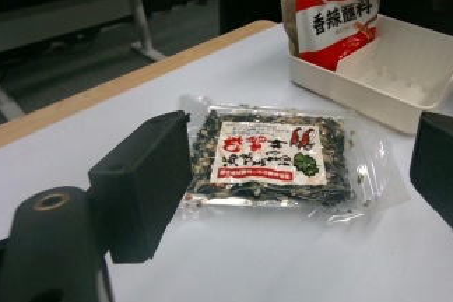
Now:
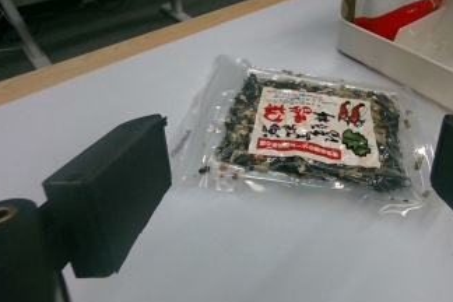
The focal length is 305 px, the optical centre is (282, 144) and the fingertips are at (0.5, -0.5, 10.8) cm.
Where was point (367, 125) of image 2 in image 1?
[315, 147]
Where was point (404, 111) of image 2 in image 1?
[349, 132]
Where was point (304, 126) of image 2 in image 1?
[259, 154]
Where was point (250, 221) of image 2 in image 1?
[214, 243]
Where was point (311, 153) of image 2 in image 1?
[265, 177]
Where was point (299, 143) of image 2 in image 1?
[255, 169]
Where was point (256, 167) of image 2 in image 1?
[217, 194]
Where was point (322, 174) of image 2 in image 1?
[276, 195]
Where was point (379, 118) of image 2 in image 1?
[326, 140]
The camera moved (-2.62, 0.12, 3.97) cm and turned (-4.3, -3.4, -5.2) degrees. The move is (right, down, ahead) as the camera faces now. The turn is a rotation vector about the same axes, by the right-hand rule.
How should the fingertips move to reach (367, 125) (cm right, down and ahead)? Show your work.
Same point in image 1: (315, 147)
Lens distortion: small
Corrected for the turn = (315, 147) rotated by (4.3, 3.4, 5.2) degrees = (334, 128)
Shift in x = 334 − 367 = -33 px
Pixels from centre = 334 − 282 = 52 px
Depth = (focal length × move right − pixels from centre × move ahead) ÷ shift = (305 × (-2.62) − 52 × 3.97) ÷ (-33) = (-799.1 − 206.44) ÷ (-33) = -1005.54 ÷ (-33) = 30.5 cm
Right of the camera = (x − centre x) × depth ÷ focal length = (367 − 282) × 30.5 ÷ 305 = 8.5 cm
Down from the camera = (y − centre y) × depth ÷ focal length = (125 − 144) × 30.5 ÷ 305 = -1.9 cm
From the fingertips = (right, down, depth) − fingertips = (8.5, -1.9, 30.5) − (0.5, -0.5, 10.8) = (8.0, -1.4, 19.7) cm
Would the fingertips close on that exact spot? no
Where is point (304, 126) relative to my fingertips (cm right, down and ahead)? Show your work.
Same point in image 1: (259, 154)
Lens distortion: small
Corrected for the turn = (259, 154) rotated by (4.3, 3.4, 5.2) degrees = (277, 130)
Shift in x = 277 − 304 = -27 px
Pixels from centre = 277 − 282 = -5 px
Depth = (focal length × move right − pixels from centre × move ahead) ÷ shift = (305 × (-2.62) − (-5) × 3.97) ÷ (-27) = (-799.1 − (-19.85)) ÷ (-27) = -779.25 ÷ (-27) = 28.9 cm
Right of the camera = (x − centre x) × depth ÷ focal length = (304 − 282) × 28.9 ÷ 305 = 2.1 cm
Down from the camera = (y − centre y) × depth ÷ focal length = (126 − 144) × 28.9 ÷ 305 = -1.7 cm
From the fingertips = (right, down, depth) − fingertips = (2.1, -1.7, 28.9) − (0.5, -0.5, 10.8) = (1.6, -1.2, 18.1) cm
Would the fingertips close on that exact spot? no
